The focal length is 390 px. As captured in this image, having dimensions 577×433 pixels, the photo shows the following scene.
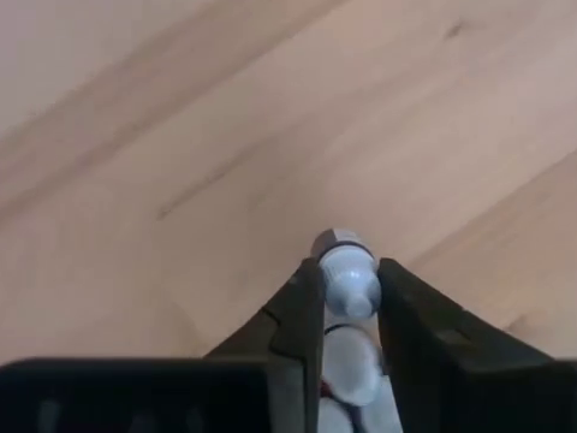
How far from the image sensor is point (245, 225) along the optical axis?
0.142 metres

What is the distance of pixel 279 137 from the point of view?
0.139m

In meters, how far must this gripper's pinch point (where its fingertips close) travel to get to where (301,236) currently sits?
0.039

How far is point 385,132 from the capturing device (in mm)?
141

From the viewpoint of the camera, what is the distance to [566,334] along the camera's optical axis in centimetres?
15.8

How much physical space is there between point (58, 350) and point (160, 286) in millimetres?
43

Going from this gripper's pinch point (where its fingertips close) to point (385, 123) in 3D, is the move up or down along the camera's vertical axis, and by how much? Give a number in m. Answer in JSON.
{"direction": "up", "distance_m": 0.053}

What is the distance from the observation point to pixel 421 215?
14.6 cm

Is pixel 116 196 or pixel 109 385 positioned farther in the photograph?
pixel 116 196

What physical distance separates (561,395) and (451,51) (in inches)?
5.28

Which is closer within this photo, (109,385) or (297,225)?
(109,385)

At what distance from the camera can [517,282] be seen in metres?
0.153

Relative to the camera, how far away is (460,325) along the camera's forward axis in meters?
0.065

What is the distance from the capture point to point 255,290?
14.5cm

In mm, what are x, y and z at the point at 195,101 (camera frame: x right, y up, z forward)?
(-32, 39, 135)

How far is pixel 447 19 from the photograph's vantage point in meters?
0.137

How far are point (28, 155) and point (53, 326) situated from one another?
6.0 centimetres

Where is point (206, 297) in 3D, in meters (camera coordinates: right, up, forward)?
(-0.030, -0.030, 0.144)

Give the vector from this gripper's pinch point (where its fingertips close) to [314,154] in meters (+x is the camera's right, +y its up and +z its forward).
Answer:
(-0.006, 0.041, 0.032)

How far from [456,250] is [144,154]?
0.121 meters

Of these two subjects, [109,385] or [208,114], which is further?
[208,114]

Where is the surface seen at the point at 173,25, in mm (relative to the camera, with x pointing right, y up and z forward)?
(-38, 64, 131)

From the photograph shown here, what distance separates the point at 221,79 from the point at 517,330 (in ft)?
0.497

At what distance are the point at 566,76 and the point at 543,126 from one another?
0.021 metres

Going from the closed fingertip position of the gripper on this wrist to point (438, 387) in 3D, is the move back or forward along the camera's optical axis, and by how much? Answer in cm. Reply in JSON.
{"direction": "back", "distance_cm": 5.7}
